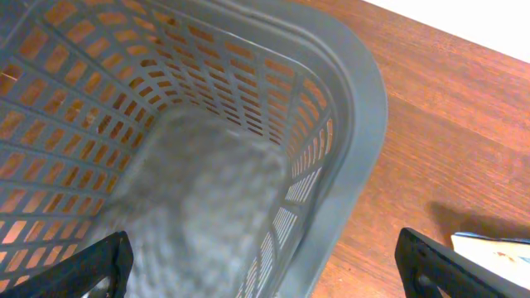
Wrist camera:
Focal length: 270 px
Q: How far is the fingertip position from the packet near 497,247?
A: 43.1 cm
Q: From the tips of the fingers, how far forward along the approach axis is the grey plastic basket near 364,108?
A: 6.8 cm
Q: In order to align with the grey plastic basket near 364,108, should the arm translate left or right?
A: right
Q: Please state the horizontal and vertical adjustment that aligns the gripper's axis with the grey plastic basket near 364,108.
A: right by 5.4 cm; up by 2.9 cm
